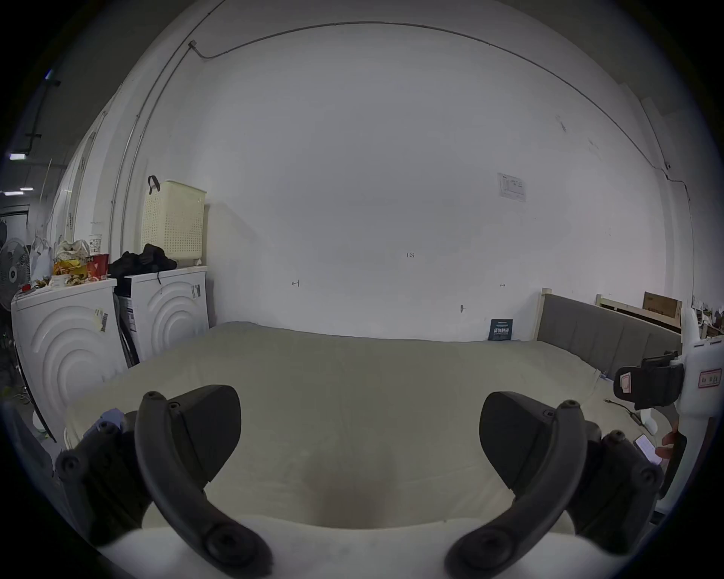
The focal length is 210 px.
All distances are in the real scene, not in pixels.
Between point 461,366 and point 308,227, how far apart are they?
1.05 meters

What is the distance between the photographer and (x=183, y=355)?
661mm

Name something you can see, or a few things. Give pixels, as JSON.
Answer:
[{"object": "cream laundry basket", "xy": [172, 220]}]

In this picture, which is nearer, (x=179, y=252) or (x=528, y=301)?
(x=179, y=252)

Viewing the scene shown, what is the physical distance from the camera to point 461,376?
2.395 feet

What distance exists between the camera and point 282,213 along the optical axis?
3.771 ft

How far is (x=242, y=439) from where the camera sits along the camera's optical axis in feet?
1.21

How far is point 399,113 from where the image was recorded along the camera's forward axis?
3.345ft

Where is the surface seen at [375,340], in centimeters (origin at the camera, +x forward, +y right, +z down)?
(109.5, 6.8, 26.3)

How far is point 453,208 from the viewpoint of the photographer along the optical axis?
109.3 centimetres

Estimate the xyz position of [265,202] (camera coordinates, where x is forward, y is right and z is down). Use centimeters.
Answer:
(114.5, -58.9, -53.4)

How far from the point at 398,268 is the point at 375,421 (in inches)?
32.38

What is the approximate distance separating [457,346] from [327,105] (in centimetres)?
166.7

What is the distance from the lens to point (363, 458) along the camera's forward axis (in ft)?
1.22

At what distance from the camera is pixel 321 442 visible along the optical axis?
0.41 meters

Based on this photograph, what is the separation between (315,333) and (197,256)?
0.91 metres
